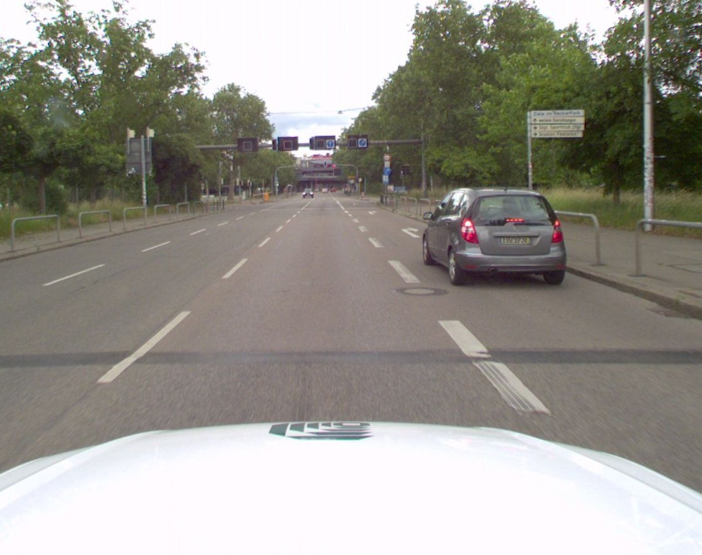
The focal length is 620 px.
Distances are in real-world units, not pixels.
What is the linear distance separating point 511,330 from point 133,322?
4.36 m

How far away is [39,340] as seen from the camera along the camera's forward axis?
258 inches

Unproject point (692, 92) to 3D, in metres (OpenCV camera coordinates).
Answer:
(9.08, -4.92, 16.60)

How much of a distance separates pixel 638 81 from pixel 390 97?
106ft

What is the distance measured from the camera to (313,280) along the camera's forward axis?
1035cm

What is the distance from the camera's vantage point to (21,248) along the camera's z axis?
669 inches

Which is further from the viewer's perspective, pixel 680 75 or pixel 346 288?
pixel 680 75

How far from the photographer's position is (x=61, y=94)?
3993cm

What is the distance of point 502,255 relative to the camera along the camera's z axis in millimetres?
9151

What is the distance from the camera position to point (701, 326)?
7116 mm

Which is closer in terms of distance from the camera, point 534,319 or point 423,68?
point 534,319

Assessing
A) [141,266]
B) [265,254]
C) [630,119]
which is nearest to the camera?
[141,266]

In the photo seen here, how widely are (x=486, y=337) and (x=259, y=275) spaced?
529 cm

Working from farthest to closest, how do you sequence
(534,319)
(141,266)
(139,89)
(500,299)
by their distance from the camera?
(139,89), (141,266), (500,299), (534,319)

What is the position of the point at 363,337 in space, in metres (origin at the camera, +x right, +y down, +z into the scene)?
(0.10, 0.59, 6.52)

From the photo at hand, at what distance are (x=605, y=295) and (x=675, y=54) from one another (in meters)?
14.0

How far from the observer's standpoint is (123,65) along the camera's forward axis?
137 ft

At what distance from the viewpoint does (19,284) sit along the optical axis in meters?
10.9

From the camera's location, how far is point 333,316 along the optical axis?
7.47 meters

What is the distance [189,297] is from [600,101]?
51.1 ft

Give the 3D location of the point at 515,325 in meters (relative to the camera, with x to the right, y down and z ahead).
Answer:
(1.77, 0.49, 7.01)

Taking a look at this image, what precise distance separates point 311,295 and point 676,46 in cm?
1267

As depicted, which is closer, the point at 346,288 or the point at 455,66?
the point at 346,288
